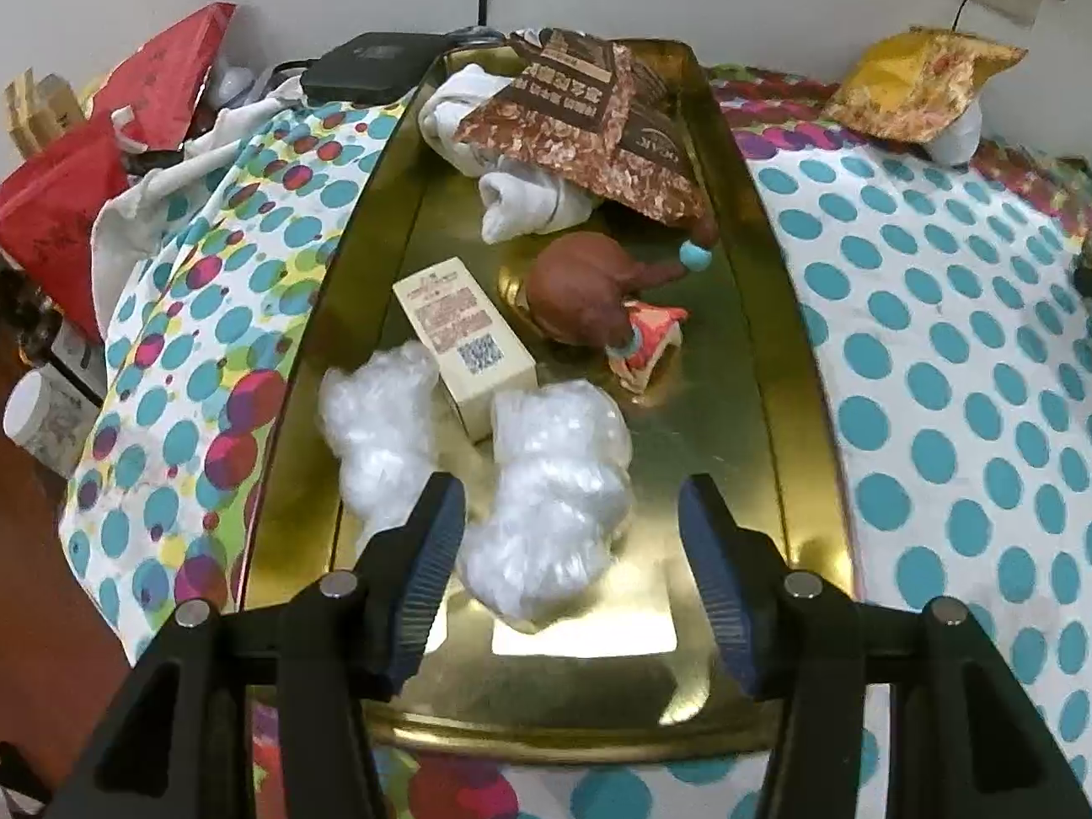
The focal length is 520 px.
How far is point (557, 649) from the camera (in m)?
0.14
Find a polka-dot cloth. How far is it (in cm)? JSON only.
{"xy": [903, 263], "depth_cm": 23.3}
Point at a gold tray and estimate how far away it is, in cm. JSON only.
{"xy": [627, 677], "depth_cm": 13.5}
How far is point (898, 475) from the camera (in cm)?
16.8
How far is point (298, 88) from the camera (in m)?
0.36
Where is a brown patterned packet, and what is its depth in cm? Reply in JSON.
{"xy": [580, 115], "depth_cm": 21.3}
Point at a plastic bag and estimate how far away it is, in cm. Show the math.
Pixel: (561, 438)
Edges: (496, 490), (624, 519)
Size in the image = √((624 - 496)² + (519 - 490)²) = 131 px
Physical size ≈ 3.7 cm
Depth = focal length · physical size / size in the image = 520 · 3.7 / 131 = 14.7 cm
